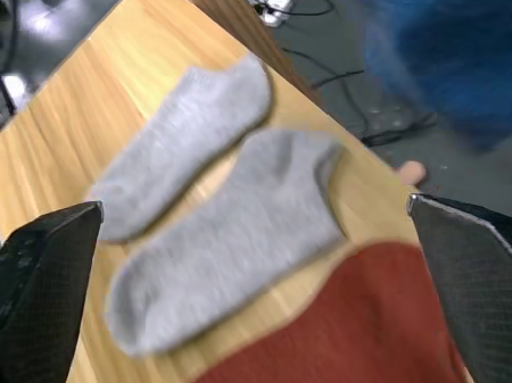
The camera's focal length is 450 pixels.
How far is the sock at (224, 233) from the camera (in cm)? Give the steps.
Actual span ≈ 18.2 cm
Edge pixels: (105, 313), (336, 160)
Span in the image = √((336 - 105)² + (313 - 160)²) = 277 px
Depth = focal length · actual span / span in the image = 450 · 18.2 / 277 = 29.6 cm
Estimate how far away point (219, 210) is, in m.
0.311
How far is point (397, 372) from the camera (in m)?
0.222
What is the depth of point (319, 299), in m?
0.255
